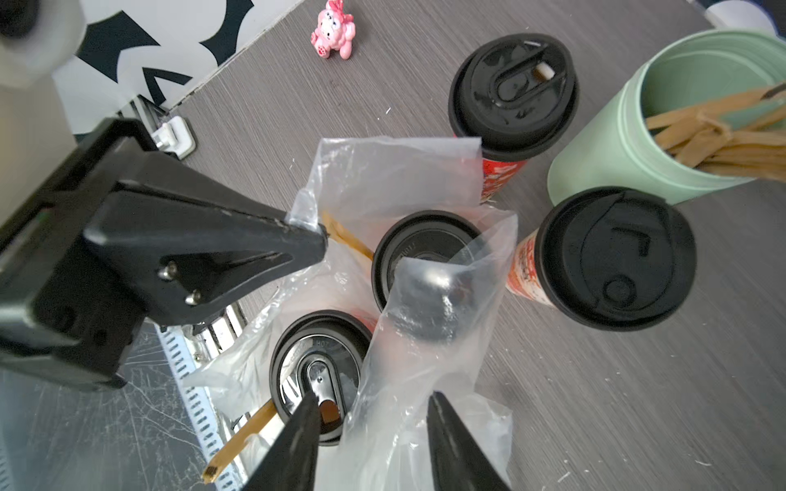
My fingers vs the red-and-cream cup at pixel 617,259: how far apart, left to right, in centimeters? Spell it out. right: fourteen centimetres
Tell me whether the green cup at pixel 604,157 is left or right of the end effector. right
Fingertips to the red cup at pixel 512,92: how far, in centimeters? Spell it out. twenty centimetres
